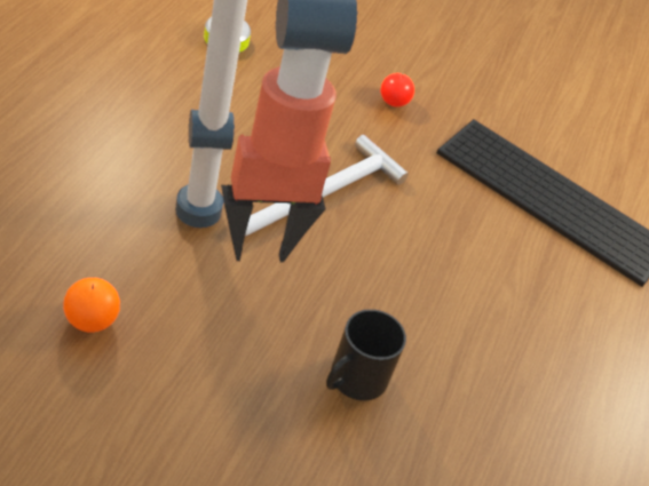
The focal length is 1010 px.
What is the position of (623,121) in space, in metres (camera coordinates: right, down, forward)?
(0.601, -0.244, 2.015)

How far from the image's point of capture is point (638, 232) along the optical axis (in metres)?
1.769

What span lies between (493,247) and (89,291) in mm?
683

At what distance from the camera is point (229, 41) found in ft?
4.434

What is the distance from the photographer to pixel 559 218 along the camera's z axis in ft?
5.746

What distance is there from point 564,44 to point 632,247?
1.999 feet

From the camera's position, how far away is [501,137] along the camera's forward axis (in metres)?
1.878

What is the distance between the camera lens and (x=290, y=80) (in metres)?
0.903

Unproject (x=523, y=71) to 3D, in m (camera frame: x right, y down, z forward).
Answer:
(0.408, -0.352, 2.063)

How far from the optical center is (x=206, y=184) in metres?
1.541

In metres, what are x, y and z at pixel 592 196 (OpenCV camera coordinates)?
(0.484, -0.085, 1.811)

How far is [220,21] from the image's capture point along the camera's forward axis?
133.0 centimetres

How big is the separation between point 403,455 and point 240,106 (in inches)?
28.78

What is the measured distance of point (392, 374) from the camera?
1417 millimetres

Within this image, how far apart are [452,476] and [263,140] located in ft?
2.115

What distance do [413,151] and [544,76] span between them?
420 mm

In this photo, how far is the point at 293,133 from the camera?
922mm

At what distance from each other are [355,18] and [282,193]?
0.679ft
